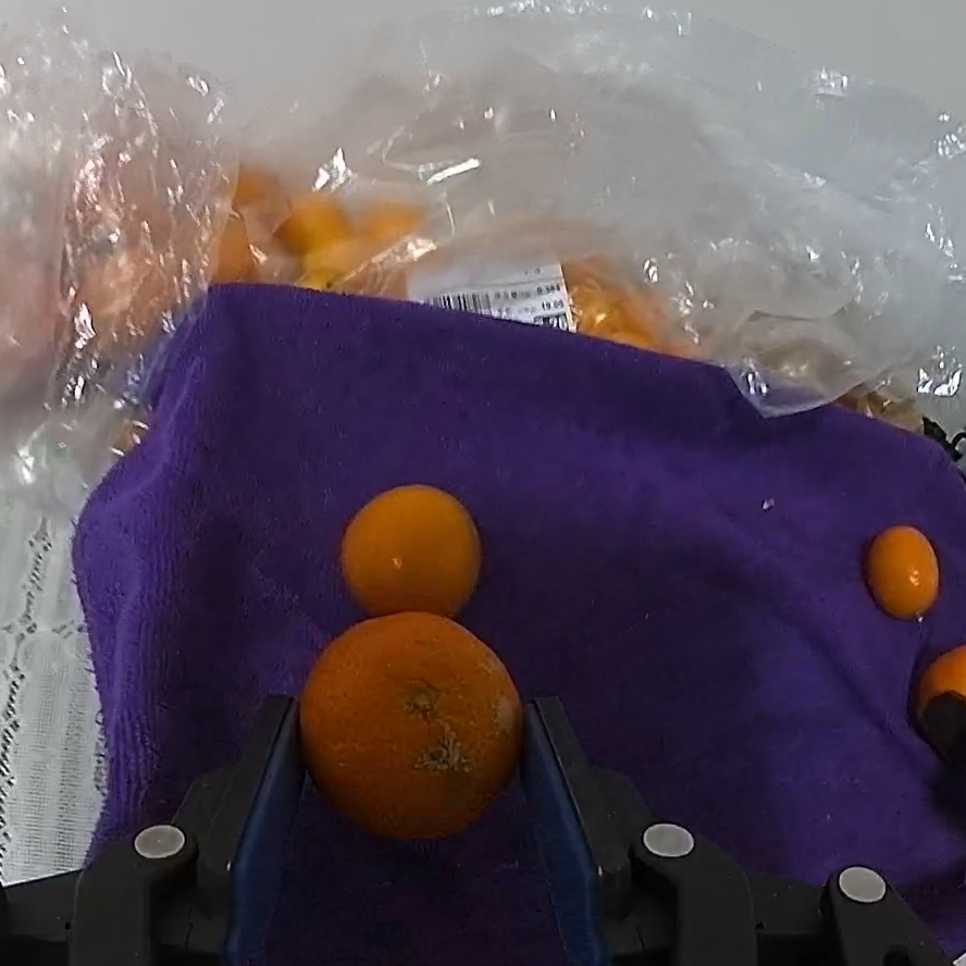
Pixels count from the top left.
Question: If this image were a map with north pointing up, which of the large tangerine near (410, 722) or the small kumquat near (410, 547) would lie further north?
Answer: The small kumquat

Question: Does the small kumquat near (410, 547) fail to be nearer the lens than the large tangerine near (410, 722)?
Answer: Yes

